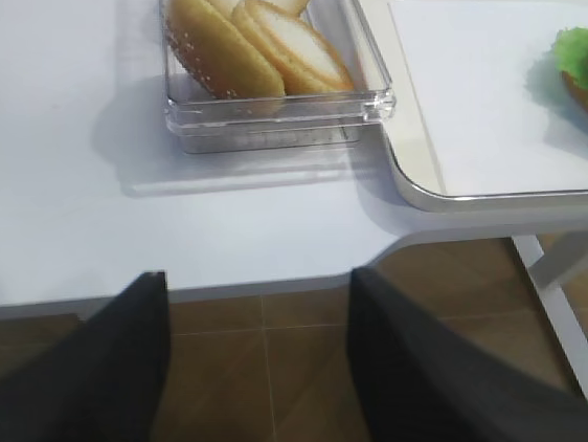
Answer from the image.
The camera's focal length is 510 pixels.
[request] Would a 600 mm advance of the TCP along its approach vector fall short of the frilly lettuce at x=570, y=48? Write 1 for yes and 0 for no.
[reply] 0
[request] Where do I need to move, side to side and up and down, to be pointing at the frilly lettuce at x=570, y=48, in millimetres?
[reply] Right by 230 mm; up by 41 mm
